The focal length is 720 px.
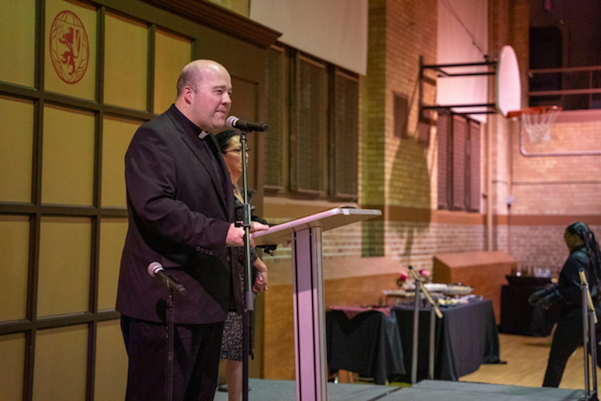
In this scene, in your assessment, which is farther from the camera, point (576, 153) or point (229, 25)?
point (576, 153)

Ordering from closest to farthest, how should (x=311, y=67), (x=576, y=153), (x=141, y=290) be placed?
(x=141, y=290)
(x=311, y=67)
(x=576, y=153)

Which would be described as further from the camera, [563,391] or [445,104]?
[445,104]

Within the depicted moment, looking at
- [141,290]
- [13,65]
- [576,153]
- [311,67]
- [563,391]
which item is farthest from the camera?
[576,153]

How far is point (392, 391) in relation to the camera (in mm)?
5445

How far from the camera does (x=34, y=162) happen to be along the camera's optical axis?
13.1 ft

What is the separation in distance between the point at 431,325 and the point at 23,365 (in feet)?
12.3

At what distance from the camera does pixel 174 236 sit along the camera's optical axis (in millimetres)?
2445

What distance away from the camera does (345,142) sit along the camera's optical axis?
29.3ft

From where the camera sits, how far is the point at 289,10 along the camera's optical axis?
22.9 ft

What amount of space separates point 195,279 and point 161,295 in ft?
0.42

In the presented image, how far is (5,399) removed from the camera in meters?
3.82

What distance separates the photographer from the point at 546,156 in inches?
580

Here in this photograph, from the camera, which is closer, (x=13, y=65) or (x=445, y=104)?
(x=13, y=65)

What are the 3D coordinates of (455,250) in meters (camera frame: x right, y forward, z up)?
(2.61, 12.19, -0.84)

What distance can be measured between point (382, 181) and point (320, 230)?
21.6ft

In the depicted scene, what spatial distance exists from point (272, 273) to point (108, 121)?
2419 millimetres

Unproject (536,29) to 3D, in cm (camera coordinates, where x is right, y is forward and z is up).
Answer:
(513, 1573, 371)

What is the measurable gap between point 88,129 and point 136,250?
2.04 meters

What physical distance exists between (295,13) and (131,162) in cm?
491

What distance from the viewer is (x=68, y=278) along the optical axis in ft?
13.9

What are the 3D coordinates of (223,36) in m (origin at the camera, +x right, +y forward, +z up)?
(-0.61, 5.68, 1.28)

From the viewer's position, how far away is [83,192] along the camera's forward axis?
4.36m
